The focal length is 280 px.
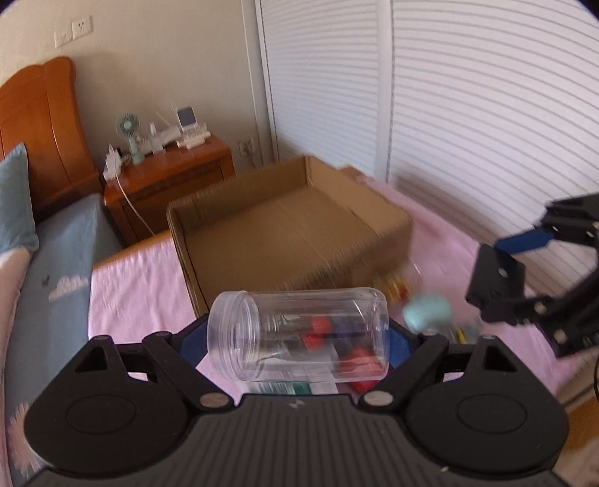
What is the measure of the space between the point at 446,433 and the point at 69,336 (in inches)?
23.75

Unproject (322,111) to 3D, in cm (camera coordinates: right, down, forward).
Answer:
(9.7, -50.2, 91.0)

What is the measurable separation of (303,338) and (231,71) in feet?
4.347

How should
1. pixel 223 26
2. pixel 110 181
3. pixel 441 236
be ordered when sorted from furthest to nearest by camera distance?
pixel 223 26 → pixel 110 181 → pixel 441 236

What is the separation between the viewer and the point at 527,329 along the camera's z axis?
0.245m

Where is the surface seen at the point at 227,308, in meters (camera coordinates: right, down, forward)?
(-0.033, 0.028, 0.132)

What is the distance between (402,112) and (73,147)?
1080mm

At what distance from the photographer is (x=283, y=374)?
4.95 inches

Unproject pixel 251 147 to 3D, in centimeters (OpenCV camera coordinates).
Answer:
(-22.7, -53.8, 136.0)

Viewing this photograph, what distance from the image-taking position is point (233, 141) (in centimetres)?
128.7

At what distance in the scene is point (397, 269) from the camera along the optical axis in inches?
12.72

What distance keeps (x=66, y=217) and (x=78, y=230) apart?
0.164 m

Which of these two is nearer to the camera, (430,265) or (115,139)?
(430,265)

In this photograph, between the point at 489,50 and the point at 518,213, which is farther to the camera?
the point at 518,213

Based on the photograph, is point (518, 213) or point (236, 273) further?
point (518, 213)

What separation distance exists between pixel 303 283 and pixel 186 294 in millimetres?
185

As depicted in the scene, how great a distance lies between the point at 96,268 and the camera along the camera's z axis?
0.406 m

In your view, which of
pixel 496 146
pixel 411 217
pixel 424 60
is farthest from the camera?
pixel 424 60

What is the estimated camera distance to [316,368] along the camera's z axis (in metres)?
0.123

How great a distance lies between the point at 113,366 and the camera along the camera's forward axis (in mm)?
66

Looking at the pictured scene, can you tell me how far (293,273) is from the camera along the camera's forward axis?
13.32 inches

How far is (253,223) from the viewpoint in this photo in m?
0.424

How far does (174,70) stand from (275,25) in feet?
1.534
